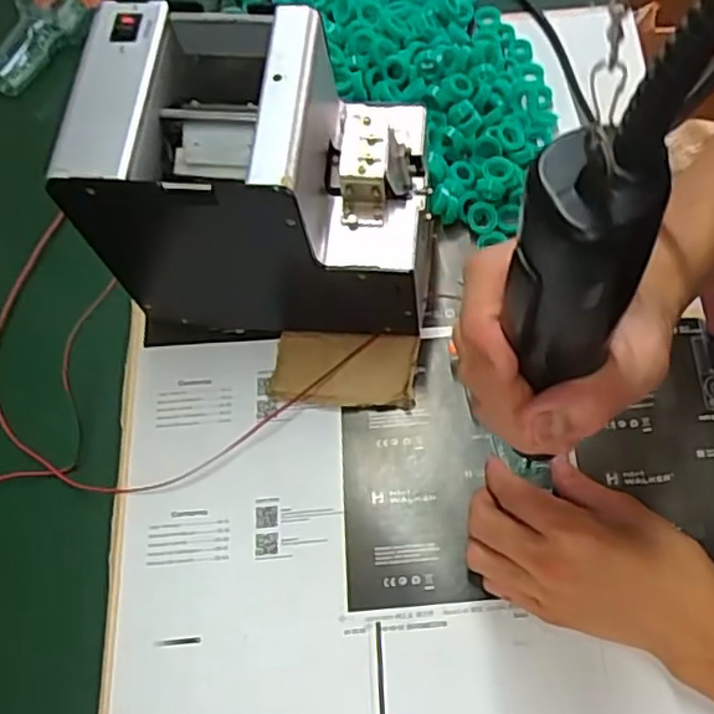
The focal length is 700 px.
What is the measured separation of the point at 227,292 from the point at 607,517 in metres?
0.266

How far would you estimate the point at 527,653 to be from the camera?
0.380m

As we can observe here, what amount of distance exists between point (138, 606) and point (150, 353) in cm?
17.1

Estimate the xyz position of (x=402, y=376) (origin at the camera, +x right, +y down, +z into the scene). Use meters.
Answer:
(0.033, 0.016, 0.468)

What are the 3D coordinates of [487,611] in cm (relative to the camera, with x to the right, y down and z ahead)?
(7.8, 15.2, 39.5)

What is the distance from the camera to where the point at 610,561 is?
0.337m

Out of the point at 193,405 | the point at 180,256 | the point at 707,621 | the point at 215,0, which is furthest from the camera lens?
the point at 215,0

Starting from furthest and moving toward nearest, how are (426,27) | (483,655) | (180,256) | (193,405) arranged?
1. (426,27)
2. (193,405)
3. (180,256)
4. (483,655)

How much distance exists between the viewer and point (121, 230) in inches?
16.28

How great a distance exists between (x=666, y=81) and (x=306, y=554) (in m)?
0.340

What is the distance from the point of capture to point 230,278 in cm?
44.7

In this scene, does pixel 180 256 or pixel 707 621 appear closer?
pixel 707 621

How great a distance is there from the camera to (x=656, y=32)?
77.9 centimetres

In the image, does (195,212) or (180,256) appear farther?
(180,256)

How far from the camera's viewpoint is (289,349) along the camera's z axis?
491 mm

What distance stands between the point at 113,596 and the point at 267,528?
10.0cm

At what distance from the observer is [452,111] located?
54.8 cm

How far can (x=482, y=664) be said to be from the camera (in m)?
0.381

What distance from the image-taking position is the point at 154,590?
428mm

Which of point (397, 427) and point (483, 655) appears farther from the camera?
point (397, 427)

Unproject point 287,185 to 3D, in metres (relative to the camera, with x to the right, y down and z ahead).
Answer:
(-0.031, -0.081, 0.369)

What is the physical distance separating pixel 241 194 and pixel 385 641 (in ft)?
0.838

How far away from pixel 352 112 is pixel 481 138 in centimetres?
13.6
